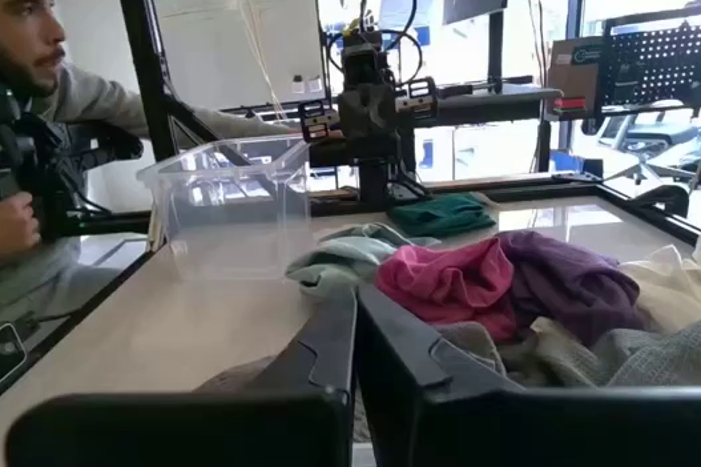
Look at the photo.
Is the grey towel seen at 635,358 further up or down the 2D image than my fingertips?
Down
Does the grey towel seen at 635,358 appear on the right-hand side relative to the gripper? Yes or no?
Yes
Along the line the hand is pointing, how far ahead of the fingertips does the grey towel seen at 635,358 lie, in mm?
110
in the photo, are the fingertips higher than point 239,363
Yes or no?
Yes
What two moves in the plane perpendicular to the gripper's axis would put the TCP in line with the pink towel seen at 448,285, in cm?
right: 10.1, down: 11.8
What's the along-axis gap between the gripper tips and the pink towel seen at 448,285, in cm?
22.7
